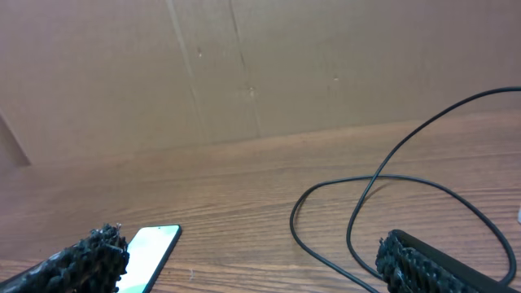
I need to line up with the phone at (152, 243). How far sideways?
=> 15.5cm to the left.
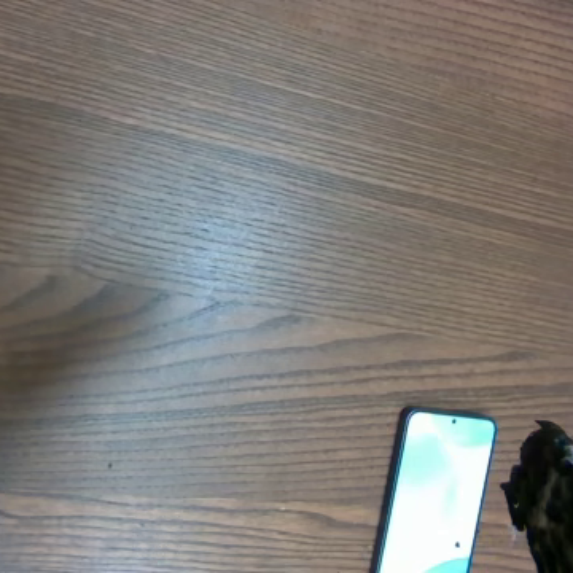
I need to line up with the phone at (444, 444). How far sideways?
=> 14.4cm to the right.
